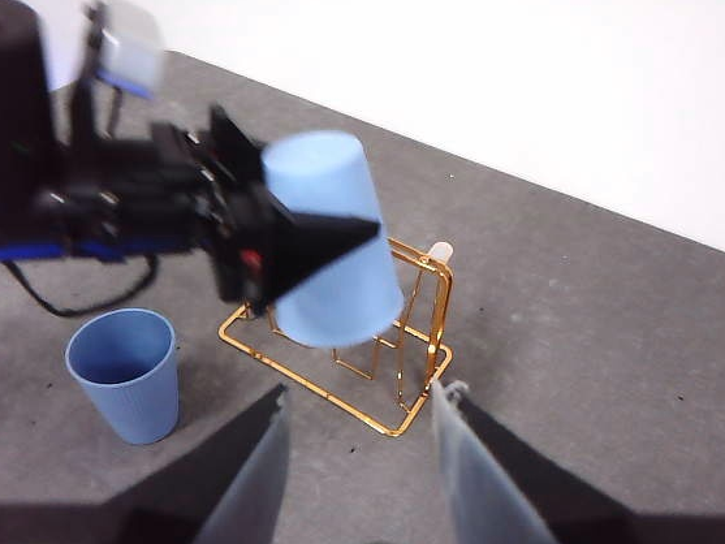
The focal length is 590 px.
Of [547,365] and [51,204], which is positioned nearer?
[51,204]

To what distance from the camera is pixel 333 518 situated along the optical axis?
0.492 metres

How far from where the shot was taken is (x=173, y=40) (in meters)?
1.090

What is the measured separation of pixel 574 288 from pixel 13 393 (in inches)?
24.15

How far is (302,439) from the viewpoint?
0.543 m

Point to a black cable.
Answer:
(67, 312)

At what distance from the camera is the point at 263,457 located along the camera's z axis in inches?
3.94

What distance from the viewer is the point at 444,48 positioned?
830 mm

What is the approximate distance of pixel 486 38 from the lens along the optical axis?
0.790 metres

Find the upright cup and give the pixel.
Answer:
(124, 371)

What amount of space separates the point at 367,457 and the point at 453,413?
1.458 feet

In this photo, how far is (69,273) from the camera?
0.677 metres

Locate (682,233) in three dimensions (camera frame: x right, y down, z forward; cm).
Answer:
(43.9, -5.3, 80.2)

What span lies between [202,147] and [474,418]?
253 millimetres

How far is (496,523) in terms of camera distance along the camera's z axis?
91mm

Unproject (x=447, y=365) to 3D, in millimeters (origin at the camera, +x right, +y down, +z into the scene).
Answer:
(89, 99, 616)

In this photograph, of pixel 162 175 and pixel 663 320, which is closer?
pixel 162 175

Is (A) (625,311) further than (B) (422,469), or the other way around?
(A) (625,311)

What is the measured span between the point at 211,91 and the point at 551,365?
713 millimetres
